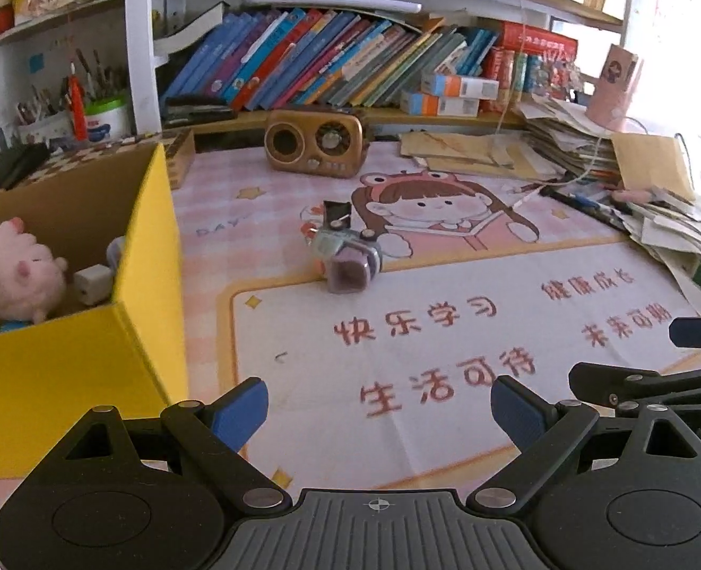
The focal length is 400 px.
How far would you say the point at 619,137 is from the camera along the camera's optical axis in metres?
0.515

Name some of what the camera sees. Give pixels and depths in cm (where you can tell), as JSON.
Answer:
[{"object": "pink plush pig", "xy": [14, 270]}, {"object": "black binder clip", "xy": [338, 215], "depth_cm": 35.2}, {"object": "yellow cardboard box", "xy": [152, 292]}, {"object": "pink desk mat", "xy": [433, 345], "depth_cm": 28.1}, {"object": "brown retro radio", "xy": [316, 143], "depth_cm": 48.2}]

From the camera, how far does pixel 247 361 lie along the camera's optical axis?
0.264 meters

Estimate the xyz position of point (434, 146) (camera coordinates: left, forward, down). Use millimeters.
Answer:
(-134, 607, -226)

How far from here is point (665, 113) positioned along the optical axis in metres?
0.979

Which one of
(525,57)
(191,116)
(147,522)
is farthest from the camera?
(525,57)

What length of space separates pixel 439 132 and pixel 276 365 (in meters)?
0.562

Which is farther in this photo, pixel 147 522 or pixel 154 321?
pixel 154 321

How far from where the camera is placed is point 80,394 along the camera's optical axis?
147 mm

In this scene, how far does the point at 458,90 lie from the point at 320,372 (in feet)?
1.970

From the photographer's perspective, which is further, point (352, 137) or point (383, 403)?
point (352, 137)

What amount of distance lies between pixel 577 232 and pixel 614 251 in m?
0.055

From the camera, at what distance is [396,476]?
0.660ft

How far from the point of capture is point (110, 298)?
0.982 feet

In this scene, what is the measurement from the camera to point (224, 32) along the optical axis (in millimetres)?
554

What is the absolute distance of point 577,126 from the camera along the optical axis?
1.785ft

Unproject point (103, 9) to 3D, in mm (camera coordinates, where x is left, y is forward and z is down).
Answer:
(521, 543, -558)

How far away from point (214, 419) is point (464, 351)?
0.215 m
